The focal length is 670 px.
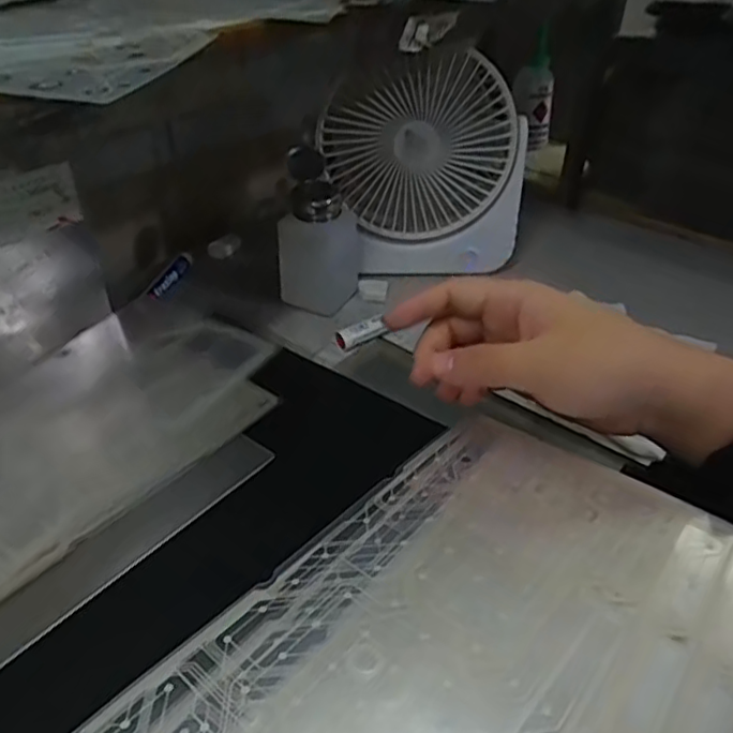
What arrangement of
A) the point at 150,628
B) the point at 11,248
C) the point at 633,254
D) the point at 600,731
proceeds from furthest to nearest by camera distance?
the point at 633,254, the point at 150,628, the point at 11,248, the point at 600,731

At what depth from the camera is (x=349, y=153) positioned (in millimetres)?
588

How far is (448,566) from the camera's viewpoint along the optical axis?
0.986 feet

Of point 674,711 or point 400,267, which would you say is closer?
point 674,711

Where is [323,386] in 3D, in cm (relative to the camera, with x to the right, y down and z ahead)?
(-3.5, 1.6, 54.0)

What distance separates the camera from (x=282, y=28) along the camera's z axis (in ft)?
1.064

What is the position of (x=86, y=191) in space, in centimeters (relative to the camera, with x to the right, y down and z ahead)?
(-26.0, -16.3, 62.3)

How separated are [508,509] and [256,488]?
1.008 feet

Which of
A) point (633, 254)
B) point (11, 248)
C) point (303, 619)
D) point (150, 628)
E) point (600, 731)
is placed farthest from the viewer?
point (633, 254)

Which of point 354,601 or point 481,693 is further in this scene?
point 354,601

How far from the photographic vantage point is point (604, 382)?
1.090 ft

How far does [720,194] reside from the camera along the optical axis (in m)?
0.706

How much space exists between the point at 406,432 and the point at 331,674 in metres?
0.285

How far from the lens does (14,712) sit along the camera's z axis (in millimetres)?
521

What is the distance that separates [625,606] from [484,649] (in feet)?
0.215

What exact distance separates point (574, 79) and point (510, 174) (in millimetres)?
257

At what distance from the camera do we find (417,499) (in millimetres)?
339

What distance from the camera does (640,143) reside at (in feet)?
2.448

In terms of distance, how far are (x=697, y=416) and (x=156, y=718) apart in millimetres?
279

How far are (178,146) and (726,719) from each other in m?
0.612

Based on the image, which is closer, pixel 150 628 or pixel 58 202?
pixel 58 202

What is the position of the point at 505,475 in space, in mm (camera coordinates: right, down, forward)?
(72, 57, 349)

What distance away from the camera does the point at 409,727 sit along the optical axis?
0.794 feet
